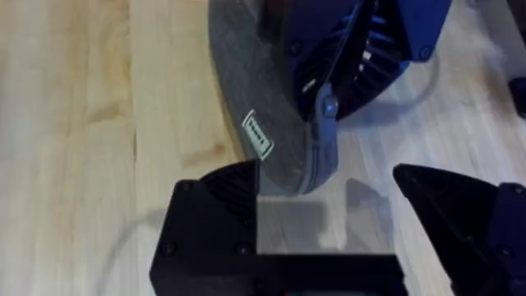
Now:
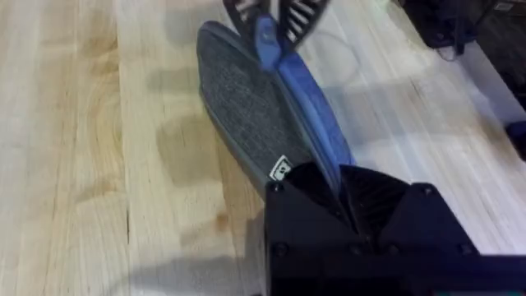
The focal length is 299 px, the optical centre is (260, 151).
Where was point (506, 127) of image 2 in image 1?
[510, 82]
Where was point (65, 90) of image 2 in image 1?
[76, 15]
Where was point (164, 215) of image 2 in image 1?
[168, 140]
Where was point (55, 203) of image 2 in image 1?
[70, 121]
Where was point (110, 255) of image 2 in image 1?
[119, 170]
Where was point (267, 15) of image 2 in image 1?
out of view
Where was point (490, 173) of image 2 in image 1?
[483, 126]
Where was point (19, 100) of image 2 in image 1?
[33, 22]
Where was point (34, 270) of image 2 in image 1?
[54, 177]
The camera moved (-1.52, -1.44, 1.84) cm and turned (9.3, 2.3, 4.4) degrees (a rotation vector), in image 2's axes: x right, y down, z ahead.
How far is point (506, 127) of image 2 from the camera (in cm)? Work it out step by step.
Match in image 1: (510, 82)
Lens distortion: small
Without the rotation = (510, 82) rotated by (-9.3, -2.3, -4.4) degrees = (480, 116)
Shift in x = 480 - 506 = -26 px
Pixels from centre = 480 - 260 = 220 px
Depth = (focal length * move right - pixels from centre * move ahead) / shift = (299 * (-1.52) - 220 * 1.84) / (-26) = (-454.48 - 404.8) / (-26) = -859.28 / (-26) = 33.0 cm
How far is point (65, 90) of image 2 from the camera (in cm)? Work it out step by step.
Match in image 1: (76, 15)
Lens distortion: small
Without the rotation = (76, 15) rotated by (-9.3, -2.3, -4.4) degrees = (62, 81)
Shift in y = 81 - 90 = -9 px, too small to triangulate
Depth by eye ~ 33.6 cm
